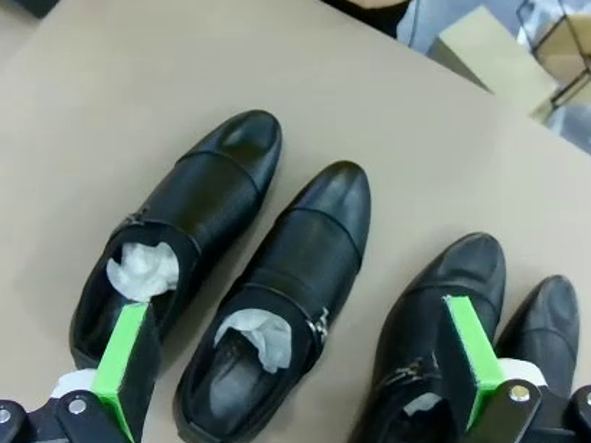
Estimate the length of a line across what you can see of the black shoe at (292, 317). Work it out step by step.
Real size ≈ 7.6 cm
Edges: (237, 280), (325, 339)
Size in pixels = √((325 - 237)² + (339 - 280)²) = 106 px
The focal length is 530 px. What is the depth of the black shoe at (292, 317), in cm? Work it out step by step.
Distance = focal length · real size / size in pixels = 530 · 7.6 / 106 = 38.0 cm
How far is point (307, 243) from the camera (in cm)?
40.9
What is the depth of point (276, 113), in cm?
51.0
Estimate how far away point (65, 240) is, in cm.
44.6
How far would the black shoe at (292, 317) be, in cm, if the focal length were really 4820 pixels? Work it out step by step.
Distance = focal length · real size / size in pixels = 4820 · 7.6 / 106 = 345.6 cm
